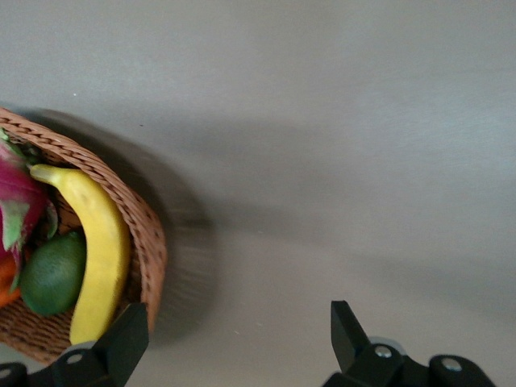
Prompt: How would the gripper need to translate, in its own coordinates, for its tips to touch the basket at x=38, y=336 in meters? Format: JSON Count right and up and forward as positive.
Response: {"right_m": -0.233, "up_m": -0.117, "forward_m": 0.168}

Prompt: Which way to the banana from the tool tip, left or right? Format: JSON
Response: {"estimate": "left"}

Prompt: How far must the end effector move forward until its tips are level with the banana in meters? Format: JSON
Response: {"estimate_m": 0.129}

